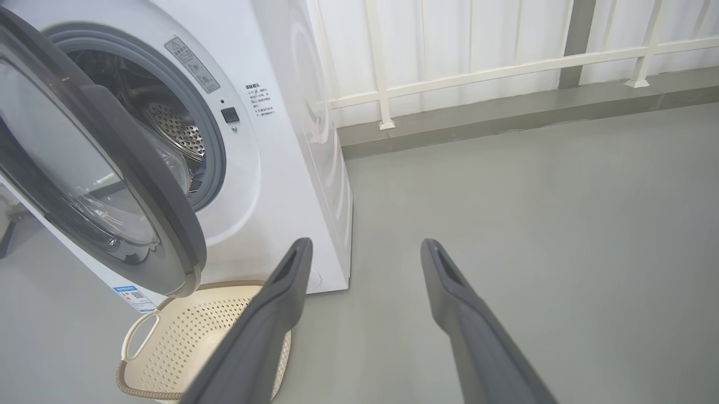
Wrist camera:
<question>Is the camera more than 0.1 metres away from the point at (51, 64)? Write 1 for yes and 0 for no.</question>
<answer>1</answer>
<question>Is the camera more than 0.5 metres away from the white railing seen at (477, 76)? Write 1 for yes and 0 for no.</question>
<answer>1</answer>
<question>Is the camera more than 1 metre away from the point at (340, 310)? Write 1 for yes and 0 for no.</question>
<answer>0</answer>
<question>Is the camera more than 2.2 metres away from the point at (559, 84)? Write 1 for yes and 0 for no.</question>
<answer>0</answer>
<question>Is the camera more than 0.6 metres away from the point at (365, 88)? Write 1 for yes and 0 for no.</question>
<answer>1</answer>
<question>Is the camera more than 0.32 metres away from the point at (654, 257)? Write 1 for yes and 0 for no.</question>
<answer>1</answer>
